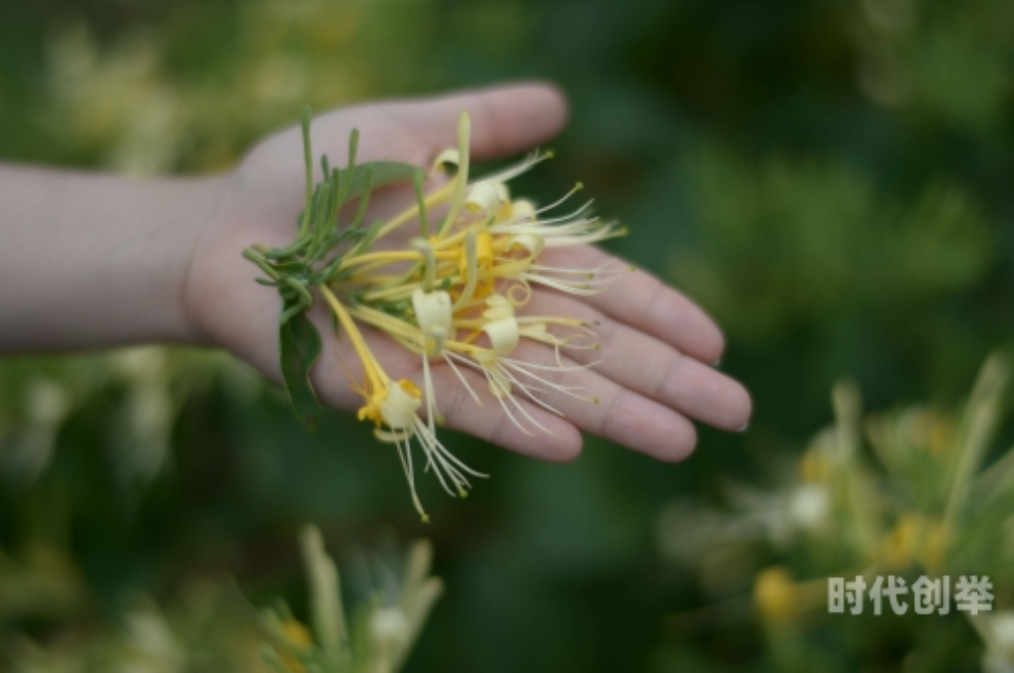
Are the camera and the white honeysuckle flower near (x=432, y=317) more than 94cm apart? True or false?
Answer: false
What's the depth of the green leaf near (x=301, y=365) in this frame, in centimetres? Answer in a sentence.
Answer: The distance from the camera to the green leaf near (x=301, y=365) comes out to 40.8cm.
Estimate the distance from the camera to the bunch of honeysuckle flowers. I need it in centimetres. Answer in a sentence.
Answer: The bunch of honeysuckle flowers has a depth from the camera of 38.5cm.
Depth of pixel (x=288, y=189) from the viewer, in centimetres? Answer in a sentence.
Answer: Seen from the camera, pixel (x=288, y=189) lies at a depth of 45.8cm.
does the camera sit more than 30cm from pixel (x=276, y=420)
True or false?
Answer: true
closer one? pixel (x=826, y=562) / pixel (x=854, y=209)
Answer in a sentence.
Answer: Checking pixel (x=826, y=562) against pixel (x=854, y=209), the one with less depth is pixel (x=826, y=562).
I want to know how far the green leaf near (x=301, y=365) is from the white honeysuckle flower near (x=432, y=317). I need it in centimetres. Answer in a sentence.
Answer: From the green leaf near (x=301, y=365) to the white honeysuckle flower near (x=432, y=317) it is 5.0cm.
